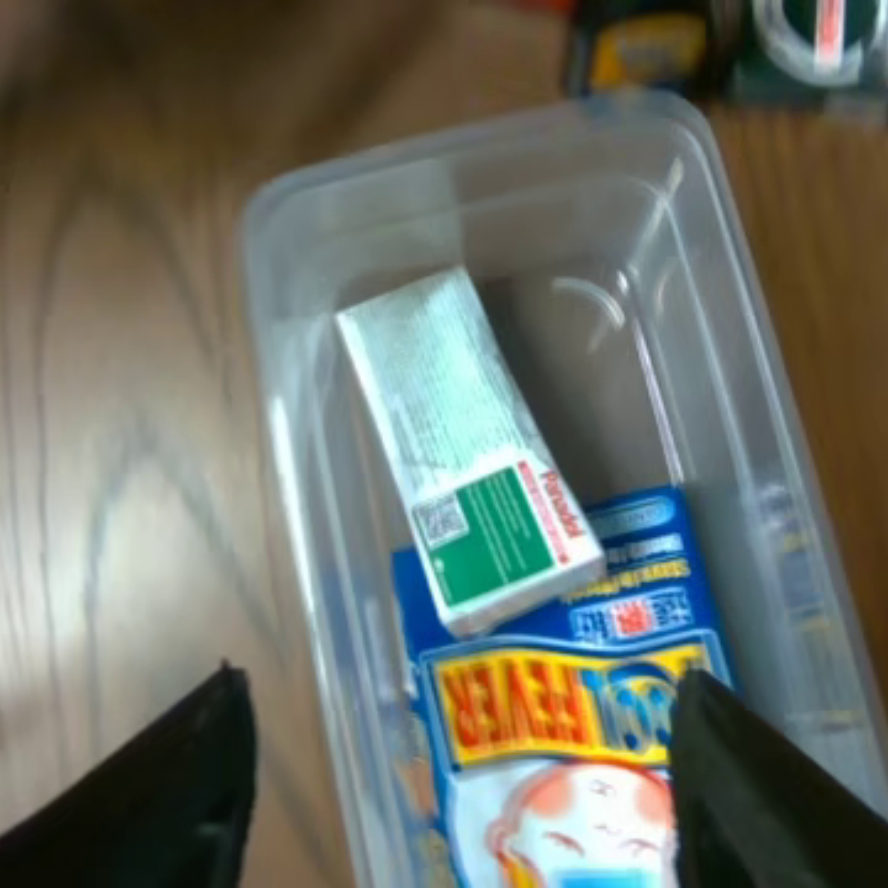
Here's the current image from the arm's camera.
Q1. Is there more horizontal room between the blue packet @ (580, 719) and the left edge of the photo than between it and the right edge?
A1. yes

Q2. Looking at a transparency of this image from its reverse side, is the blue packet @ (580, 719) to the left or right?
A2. left

